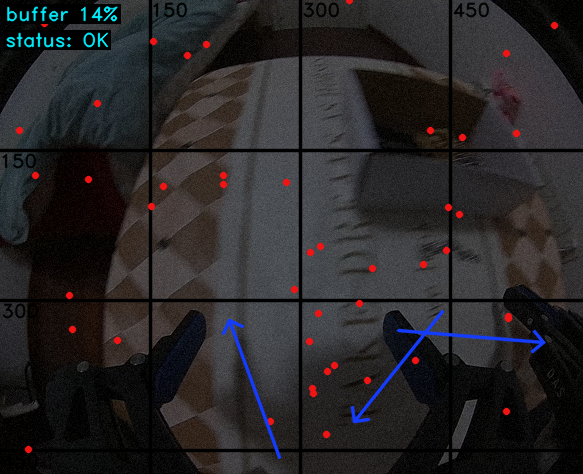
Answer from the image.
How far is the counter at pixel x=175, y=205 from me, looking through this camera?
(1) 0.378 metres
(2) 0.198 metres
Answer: (2) 0.198 metres
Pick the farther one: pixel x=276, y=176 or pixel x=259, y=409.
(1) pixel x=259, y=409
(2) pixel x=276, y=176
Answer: (2) pixel x=276, y=176
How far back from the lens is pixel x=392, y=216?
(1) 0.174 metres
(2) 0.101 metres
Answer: (1) 0.174 metres
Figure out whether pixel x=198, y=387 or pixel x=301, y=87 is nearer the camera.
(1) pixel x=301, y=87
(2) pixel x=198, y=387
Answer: (2) pixel x=198, y=387
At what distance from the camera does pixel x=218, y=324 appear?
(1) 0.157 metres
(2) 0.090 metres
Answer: (1) 0.157 metres
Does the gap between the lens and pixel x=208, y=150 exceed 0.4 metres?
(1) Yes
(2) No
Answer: (2) No
